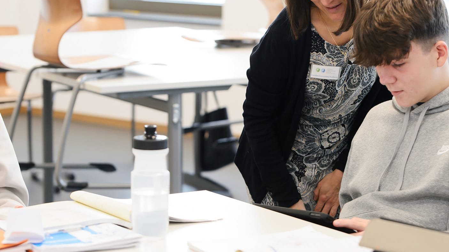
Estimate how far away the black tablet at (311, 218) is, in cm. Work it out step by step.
Opposite edges: (255, 203), (352, 233)
True span ~ 23.7 cm
Span in the image = sqrt((352 - 255)**2 + (233 - 203)**2) = 102 px
Focal length ~ 1250 px
Depth = focal length * true span / span in the image = 1250 * 23.7 / 102 = 290.4 cm
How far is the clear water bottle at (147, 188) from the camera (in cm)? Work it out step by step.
Opposite edges: (149, 124), (149, 237)
True span ~ 24.4 cm
Span in the image = 237 - 124 = 113 px
Depth = focal length * true span / span in the image = 1250 * 24.4 / 113 = 269.9 cm
